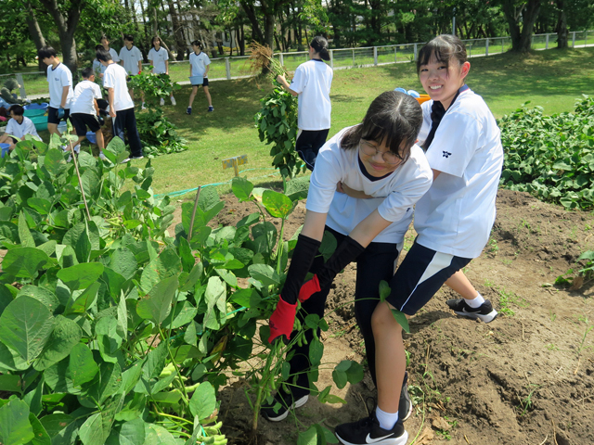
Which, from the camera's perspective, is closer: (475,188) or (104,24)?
(475,188)

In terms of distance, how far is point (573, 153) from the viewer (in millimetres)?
4559

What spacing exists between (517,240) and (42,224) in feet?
11.3

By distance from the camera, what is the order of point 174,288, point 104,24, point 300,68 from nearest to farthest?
point 174,288, point 300,68, point 104,24

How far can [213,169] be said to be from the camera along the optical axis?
694 cm

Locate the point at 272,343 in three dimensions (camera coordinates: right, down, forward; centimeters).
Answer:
(-10, 47, 178)

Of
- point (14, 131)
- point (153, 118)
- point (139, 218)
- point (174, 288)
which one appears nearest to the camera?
point (174, 288)

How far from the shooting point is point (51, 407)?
3.60 feet

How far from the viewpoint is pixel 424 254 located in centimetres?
180

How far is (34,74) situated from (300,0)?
11.5 meters

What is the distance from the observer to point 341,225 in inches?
77.6

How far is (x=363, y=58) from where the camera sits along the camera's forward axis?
60.4 ft

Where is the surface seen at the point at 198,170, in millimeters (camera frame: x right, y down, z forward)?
(-1494, -793, 6930)

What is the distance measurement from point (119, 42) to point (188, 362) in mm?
29870

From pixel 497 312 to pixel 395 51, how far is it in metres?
18.9

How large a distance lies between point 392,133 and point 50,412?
1.25 metres

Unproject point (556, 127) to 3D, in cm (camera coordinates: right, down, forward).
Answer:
(311, -114, 550)

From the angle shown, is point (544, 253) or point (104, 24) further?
point (104, 24)

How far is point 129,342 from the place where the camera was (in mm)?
1257

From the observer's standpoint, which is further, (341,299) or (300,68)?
(300,68)

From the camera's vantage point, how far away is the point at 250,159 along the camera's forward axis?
7457mm

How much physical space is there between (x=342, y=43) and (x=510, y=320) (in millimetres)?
33533

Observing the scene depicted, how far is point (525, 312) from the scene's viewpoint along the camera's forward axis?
112 inches
